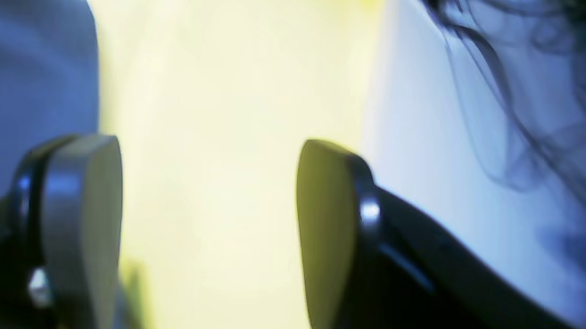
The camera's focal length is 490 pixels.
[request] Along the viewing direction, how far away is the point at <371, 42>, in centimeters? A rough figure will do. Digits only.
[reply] 50
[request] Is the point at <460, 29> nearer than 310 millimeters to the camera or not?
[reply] no
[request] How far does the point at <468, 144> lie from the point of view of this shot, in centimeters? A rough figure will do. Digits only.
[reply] 63
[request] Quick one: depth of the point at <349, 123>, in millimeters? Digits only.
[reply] 445
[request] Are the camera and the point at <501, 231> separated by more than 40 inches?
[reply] no
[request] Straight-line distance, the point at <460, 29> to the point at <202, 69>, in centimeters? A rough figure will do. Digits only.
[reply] 44
